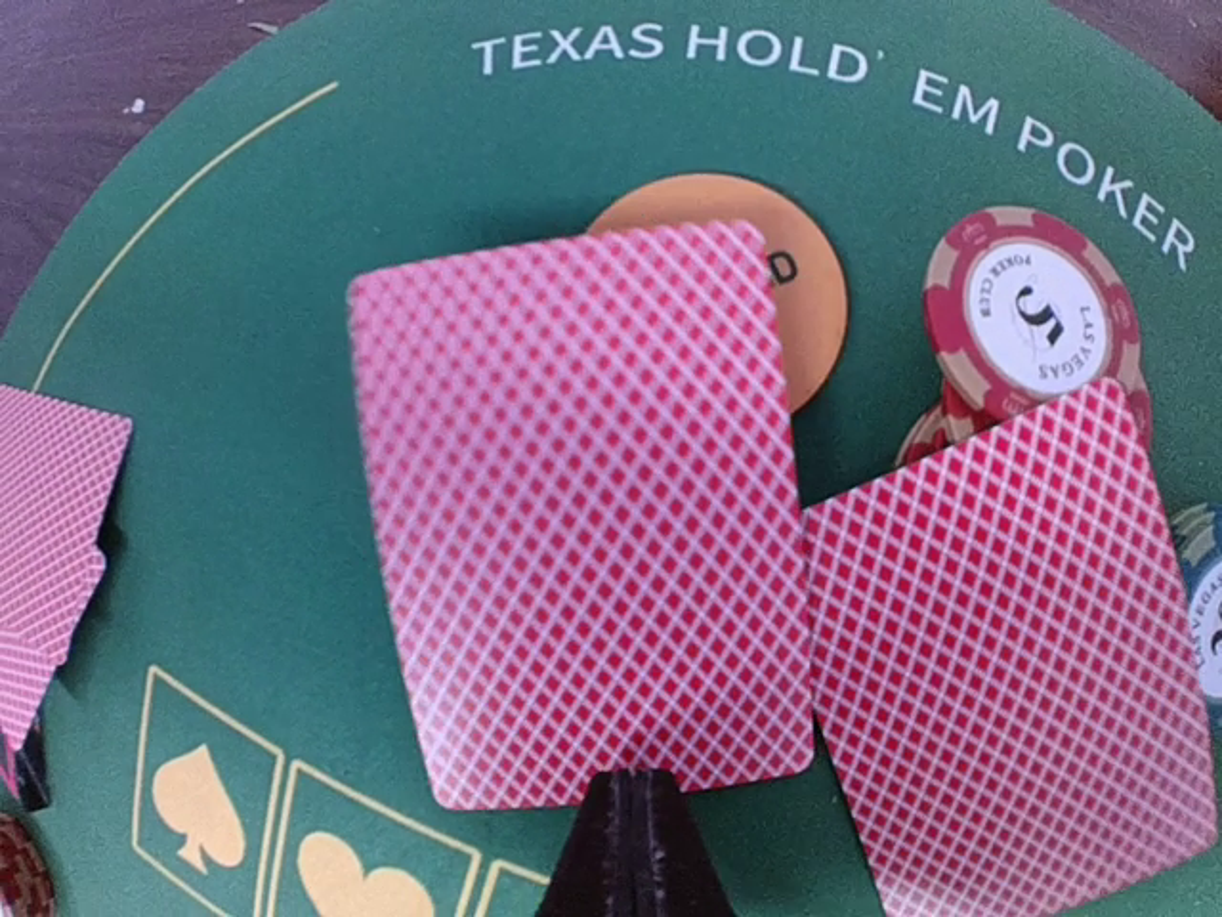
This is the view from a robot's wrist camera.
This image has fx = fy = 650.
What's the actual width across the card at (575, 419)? 0.062 metres.
